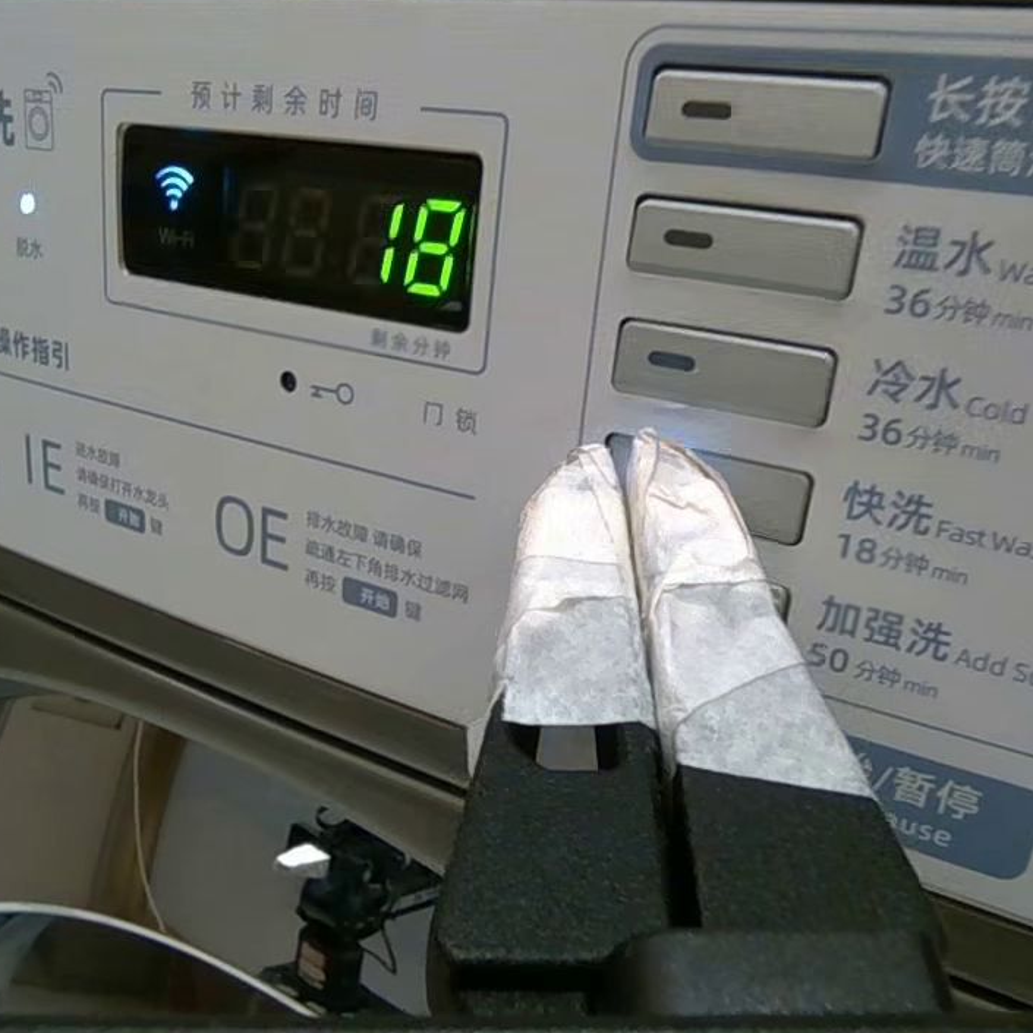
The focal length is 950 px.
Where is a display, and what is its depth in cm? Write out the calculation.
Pixel: (302, 226)
Opposite edges: (287, 303), (303, 138)
Size in pixels = √((303 - 287)² + (303 - 138)²) = 166 px
Real size ≈ 2.9 cm
Distance = focal length · real size / size in pixels = 950 · 2.9 / 166 = 16.6 cm
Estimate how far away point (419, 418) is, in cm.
16.6
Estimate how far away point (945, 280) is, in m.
0.129
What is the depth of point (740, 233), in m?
0.139
